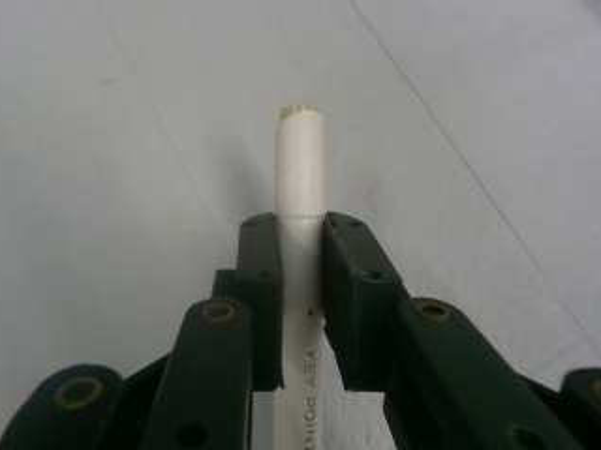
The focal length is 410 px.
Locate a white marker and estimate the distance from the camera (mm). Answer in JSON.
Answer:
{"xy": [299, 177], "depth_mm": 88}

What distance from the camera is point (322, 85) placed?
6.19 inches

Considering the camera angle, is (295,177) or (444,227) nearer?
(295,177)

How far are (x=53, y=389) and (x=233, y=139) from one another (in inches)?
4.29

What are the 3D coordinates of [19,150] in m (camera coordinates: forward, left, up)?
(0.138, 0.101, 0.027)

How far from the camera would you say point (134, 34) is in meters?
0.155

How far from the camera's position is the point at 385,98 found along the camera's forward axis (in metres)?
0.159

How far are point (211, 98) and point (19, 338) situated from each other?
0.345 ft

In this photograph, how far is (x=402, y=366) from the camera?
0.072 metres

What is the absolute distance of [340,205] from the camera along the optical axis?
0.146m

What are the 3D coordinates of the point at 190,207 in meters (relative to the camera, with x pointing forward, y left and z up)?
(0.140, 0.038, 0.006)

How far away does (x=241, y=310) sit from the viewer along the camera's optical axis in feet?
0.232

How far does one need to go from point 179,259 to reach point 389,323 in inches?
3.25

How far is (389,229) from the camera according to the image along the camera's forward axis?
0.146 meters

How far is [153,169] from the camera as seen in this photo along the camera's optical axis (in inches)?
5.58

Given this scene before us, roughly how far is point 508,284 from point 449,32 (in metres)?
0.101

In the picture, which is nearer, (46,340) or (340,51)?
(46,340)

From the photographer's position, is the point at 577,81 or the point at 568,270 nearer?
the point at 568,270
